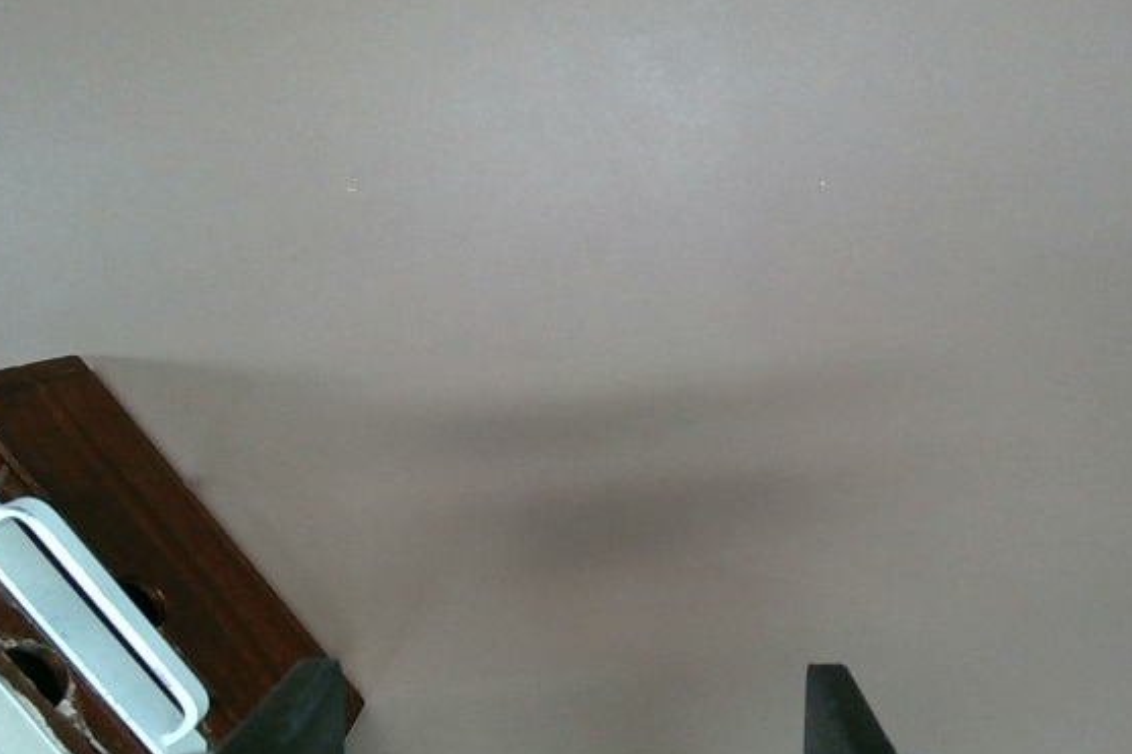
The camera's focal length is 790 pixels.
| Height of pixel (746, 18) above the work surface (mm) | 0 |
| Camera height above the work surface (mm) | 569 |
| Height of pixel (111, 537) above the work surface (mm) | 105 |
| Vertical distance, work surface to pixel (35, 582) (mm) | 184 |
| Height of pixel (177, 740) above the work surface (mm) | 176 |
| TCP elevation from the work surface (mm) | 423 |
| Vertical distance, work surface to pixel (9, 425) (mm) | 109 |
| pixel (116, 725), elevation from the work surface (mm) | 192 |
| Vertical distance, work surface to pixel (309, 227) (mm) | 0 |
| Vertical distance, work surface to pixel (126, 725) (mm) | 188 |
